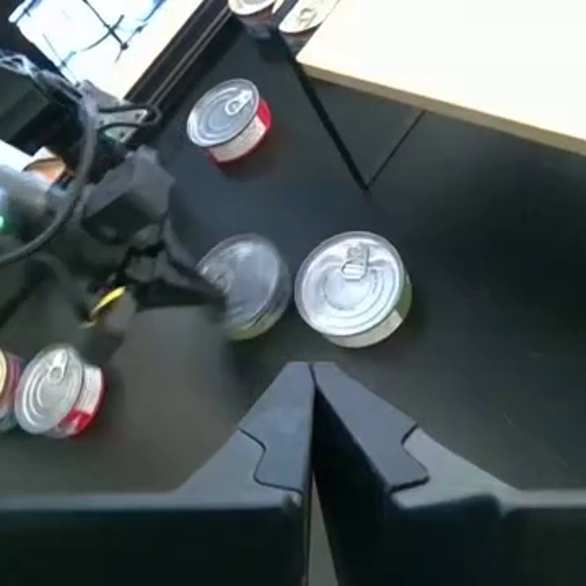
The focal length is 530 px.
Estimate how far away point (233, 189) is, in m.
0.566
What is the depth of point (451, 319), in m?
0.394
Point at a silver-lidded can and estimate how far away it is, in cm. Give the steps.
Location: (350, 279)
Edges: (315, 249), (395, 330)
Size in the image = √((395 − 315)² + (330 − 249)²) = 114 px
Physical size ≈ 9.3 cm
Depth = focal length × physical size ÷ size in the image = 530 × 9.3 ÷ 114 = 43.2 cm
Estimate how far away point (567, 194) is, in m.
0.393
